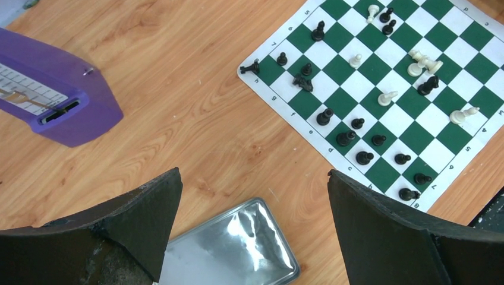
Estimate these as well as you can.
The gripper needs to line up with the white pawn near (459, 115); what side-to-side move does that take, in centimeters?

Should be 28.6 cm to the right.

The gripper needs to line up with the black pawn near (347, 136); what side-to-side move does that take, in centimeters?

Should be 11.9 cm to the right.

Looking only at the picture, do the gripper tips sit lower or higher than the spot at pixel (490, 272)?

In the picture, the gripper tips appear higher than the spot at pixel (490, 272).

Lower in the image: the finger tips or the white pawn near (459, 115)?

In the image, the finger tips appear lower than the white pawn near (459, 115).

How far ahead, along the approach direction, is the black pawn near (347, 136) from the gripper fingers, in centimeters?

Around 13.8 cm to go.

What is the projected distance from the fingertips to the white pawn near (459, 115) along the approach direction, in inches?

7.0 in along the approach axis.

